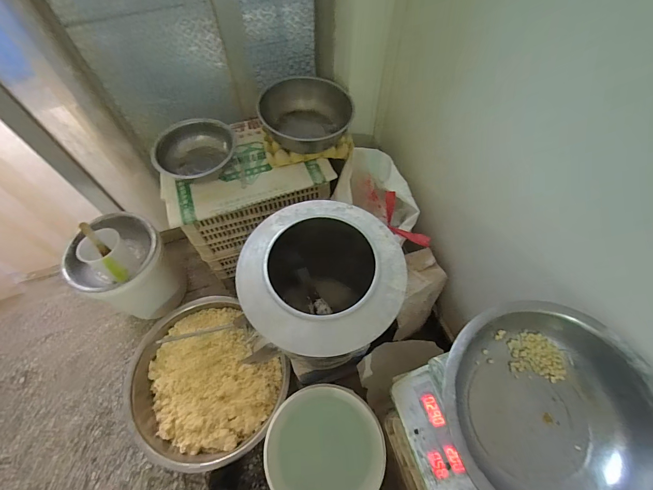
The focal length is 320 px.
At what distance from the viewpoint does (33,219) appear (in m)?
1.406

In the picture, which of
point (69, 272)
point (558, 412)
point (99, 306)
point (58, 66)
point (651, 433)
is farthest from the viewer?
point (99, 306)

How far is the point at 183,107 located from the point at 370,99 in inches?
24.75

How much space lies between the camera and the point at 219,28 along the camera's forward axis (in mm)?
874

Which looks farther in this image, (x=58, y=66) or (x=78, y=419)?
(x=78, y=419)

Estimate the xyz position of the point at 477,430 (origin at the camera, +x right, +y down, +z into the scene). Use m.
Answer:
(0.260, 0.319, 0.559)

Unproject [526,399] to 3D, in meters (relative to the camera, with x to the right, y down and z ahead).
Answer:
(0.363, 0.279, 0.588)

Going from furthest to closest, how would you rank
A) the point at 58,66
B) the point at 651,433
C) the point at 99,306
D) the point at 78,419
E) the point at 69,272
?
the point at 99,306
the point at 78,419
the point at 69,272
the point at 58,66
the point at 651,433

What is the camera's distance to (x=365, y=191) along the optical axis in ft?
3.245

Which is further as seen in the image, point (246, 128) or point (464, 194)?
point (246, 128)

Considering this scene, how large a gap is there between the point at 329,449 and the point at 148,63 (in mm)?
1254

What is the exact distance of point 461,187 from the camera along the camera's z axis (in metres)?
0.926

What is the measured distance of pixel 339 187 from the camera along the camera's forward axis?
3.278ft

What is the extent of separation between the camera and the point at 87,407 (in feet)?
4.008

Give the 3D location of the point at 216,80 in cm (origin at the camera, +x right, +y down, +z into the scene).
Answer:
(-34.7, -51.6, 101.7)

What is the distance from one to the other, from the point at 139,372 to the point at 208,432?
324 millimetres

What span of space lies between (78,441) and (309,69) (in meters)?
1.547

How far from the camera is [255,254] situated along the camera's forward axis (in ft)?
2.256

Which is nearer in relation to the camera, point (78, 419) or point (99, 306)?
point (78, 419)

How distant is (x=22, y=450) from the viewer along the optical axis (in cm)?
114.5

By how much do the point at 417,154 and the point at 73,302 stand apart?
5.012ft

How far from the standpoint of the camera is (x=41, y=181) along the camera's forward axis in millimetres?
1342

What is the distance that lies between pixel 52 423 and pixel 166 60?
1.335m
